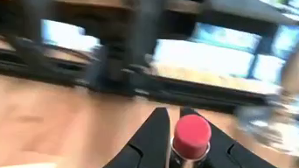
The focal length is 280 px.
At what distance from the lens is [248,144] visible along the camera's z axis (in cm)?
43.4

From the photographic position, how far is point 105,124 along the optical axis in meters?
0.443

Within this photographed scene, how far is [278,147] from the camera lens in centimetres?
41.8

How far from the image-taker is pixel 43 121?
42.1cm

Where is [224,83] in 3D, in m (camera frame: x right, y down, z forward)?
(0.171, -0.002, 0.649)

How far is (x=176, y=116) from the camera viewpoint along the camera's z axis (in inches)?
3.83

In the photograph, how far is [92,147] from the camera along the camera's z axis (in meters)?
0.392

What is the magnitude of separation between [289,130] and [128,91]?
0.271 meters

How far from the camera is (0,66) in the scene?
512 mm

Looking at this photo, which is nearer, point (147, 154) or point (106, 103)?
point (147, 154)

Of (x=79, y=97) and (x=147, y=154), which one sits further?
(x=79, y=97)

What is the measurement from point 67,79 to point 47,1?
1.056 ft

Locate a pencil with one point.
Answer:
[190, 143]

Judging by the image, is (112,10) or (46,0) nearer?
(46,0)

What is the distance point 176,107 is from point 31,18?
362 millimetres

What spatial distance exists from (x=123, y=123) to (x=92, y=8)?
261 millimetres

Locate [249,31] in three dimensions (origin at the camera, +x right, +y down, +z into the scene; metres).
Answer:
(0.282, -0.150, 0.792)

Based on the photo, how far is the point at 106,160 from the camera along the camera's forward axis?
0.375 meters
